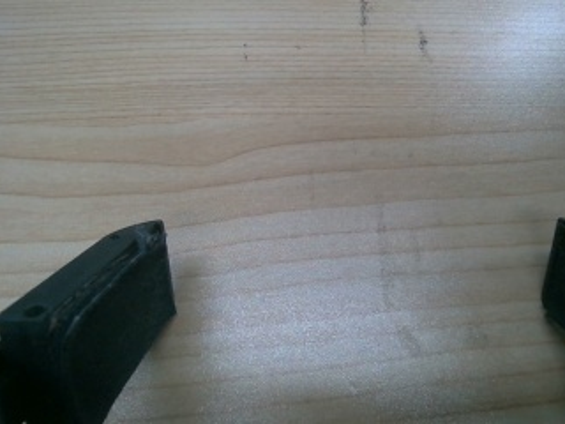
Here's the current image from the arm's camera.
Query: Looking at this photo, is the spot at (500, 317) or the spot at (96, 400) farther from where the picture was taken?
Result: The spot at (500, 317).
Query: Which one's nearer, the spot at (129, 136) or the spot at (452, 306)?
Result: The spot at (452, 306).
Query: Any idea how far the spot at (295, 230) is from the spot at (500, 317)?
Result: Approximately 6.3 centimetres.
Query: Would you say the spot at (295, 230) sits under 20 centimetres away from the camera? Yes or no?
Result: Yes.
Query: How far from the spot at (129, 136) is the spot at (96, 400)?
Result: Approximately 9.3 centimetres.
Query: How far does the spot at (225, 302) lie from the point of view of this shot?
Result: Approximately 10.9 centimetres.
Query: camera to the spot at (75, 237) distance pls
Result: Approximately 12.1 centimetres.
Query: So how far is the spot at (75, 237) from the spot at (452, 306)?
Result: Approximately 11.3 centimetres.
